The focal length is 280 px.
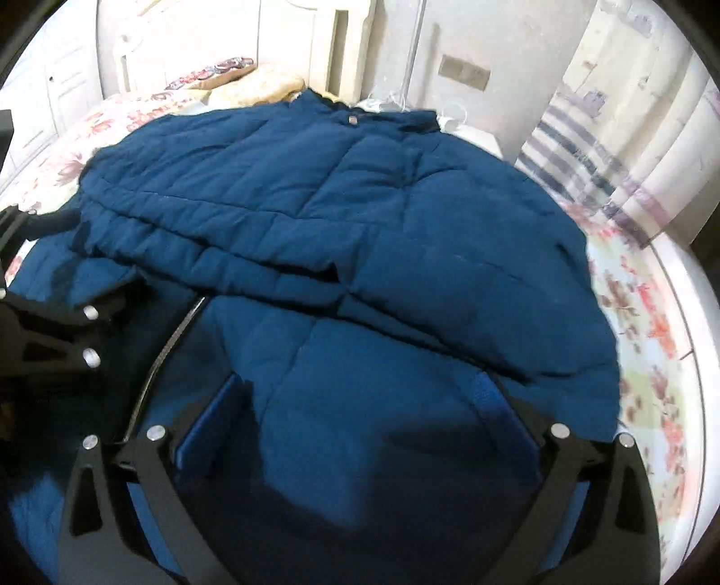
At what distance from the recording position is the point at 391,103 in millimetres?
823

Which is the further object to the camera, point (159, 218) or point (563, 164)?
point (563, 164)

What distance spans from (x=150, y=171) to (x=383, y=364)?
0.694 feet

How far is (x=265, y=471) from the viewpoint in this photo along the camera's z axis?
9.0 centimetres

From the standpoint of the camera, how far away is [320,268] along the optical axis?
114mm

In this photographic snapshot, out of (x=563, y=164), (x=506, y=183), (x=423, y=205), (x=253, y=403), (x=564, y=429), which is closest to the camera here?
(x=564, y=429)

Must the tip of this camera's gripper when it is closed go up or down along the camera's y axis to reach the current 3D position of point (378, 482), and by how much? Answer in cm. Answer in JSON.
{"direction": "down", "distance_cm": 3.6}

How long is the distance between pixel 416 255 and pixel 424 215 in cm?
2.7

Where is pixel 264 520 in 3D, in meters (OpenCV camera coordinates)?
(-0.036, 0.085, 0.076)

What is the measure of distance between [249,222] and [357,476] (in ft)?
0.41

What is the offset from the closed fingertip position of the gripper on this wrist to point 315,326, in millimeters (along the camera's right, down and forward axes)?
(-22, -23, 0)

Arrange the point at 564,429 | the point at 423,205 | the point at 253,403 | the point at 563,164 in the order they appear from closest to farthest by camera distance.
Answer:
the point at 564,429 → the point at 253,403 → the point at 423,205 → the point at 563,164

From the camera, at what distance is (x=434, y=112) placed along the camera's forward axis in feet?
0.96

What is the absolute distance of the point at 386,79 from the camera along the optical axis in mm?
802

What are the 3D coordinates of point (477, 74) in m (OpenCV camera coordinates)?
(0.421, -0.785, 0.684)

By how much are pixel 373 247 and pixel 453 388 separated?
0.238 ft

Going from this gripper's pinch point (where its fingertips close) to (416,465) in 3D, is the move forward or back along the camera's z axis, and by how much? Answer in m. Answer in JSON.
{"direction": "back", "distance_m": 0.033}

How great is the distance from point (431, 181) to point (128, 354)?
0.643 ft

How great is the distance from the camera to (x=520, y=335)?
0.356 feet

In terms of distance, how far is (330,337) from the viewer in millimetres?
127

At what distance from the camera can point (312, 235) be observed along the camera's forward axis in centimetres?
11.8

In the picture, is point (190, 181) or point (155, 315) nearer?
point (155, 315)

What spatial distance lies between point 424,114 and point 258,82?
29.92 inches

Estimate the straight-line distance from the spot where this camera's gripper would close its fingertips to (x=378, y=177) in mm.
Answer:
106

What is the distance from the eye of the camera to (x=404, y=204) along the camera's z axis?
132 mm

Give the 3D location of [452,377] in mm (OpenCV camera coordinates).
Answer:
(43, 37, 121)

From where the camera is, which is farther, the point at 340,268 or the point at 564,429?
the point at 340,268
